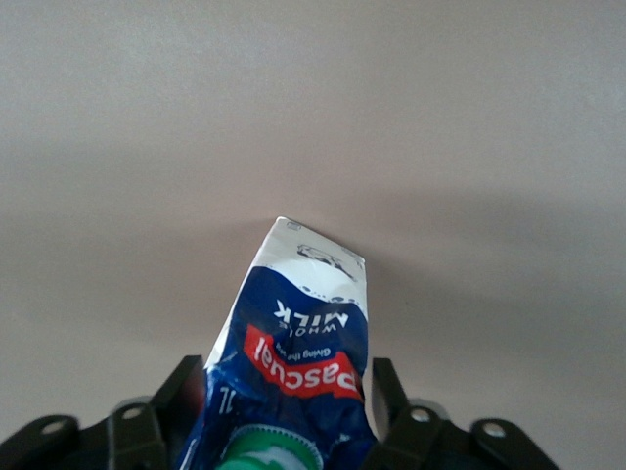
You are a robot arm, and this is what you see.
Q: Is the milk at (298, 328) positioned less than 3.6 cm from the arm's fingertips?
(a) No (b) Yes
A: b
